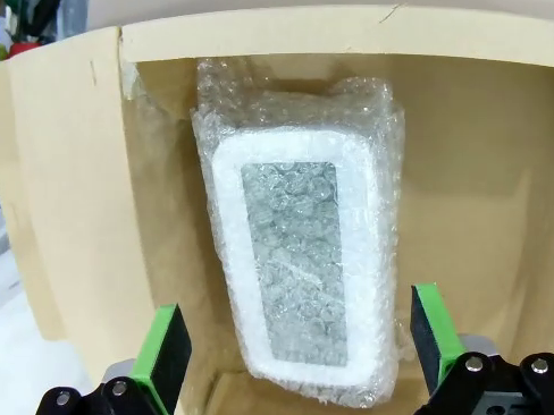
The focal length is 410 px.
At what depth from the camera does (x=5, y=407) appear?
1.148m

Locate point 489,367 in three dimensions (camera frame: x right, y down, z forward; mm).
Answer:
(54, 42, 91)

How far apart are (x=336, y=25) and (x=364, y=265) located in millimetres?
103

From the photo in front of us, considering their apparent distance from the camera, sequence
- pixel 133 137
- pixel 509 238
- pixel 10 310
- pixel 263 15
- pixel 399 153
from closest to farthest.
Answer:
pixel 263 15 → pixel 133 137 → pixel 399 153 → pixel 509 238 → pixel 10 310

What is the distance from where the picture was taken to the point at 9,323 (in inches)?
46.55

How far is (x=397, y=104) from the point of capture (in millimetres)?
192

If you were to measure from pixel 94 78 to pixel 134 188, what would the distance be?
4.8 centimetres

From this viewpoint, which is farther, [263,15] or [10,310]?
[10,310]

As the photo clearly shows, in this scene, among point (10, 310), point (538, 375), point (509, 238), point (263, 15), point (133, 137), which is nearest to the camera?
point (538, 375)

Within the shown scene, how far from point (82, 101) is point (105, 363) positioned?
0.593ft

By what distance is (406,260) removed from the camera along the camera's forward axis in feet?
0.738

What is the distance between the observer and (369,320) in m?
0.184

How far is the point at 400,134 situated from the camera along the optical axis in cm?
17.7

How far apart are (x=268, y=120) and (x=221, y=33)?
0.051 meters

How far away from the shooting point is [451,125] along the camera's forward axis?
19.0 centimetres

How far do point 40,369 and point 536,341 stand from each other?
66.08 inches

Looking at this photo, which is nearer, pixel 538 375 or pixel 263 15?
pixel 538 375

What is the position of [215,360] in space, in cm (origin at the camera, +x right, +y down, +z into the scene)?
(-3.8, 9.4, 24.1)

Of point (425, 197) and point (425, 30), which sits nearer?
point (425, 30)

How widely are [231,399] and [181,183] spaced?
0.150 m

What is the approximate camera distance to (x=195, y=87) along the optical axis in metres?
0.182

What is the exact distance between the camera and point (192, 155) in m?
0.195

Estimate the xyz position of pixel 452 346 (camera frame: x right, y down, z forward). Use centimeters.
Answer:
(4.8, 3.9, 10.3)
